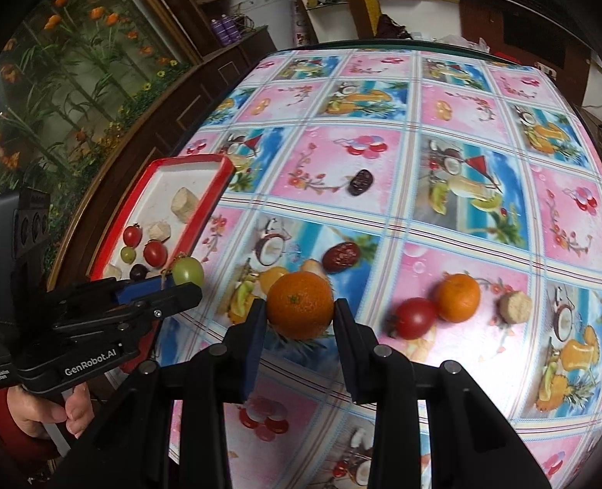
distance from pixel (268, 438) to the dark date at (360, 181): 23.7 cm
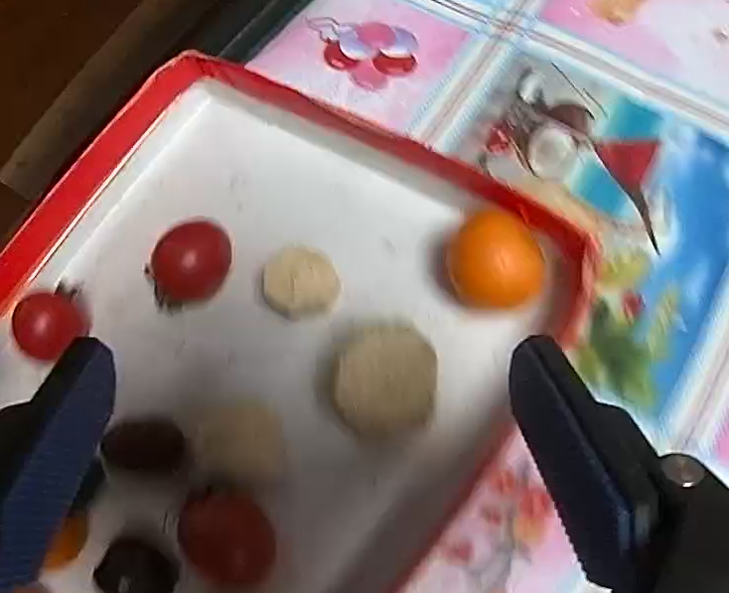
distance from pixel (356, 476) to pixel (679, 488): 13.7 cm
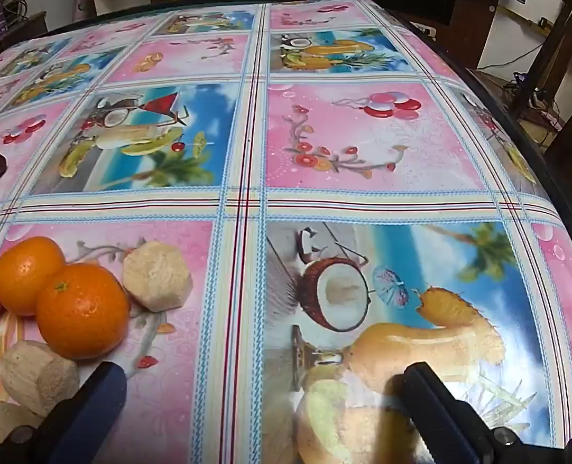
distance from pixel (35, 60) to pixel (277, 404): 55.5 cm
